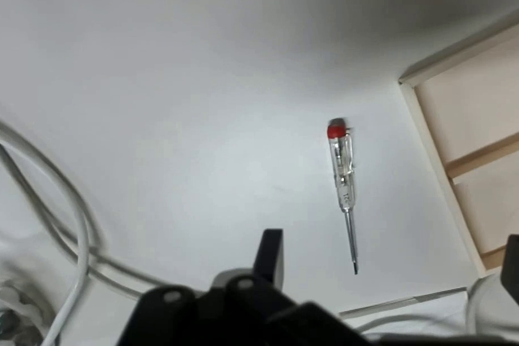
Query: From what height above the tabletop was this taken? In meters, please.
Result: 0.337m
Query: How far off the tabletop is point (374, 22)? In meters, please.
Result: 0.000m
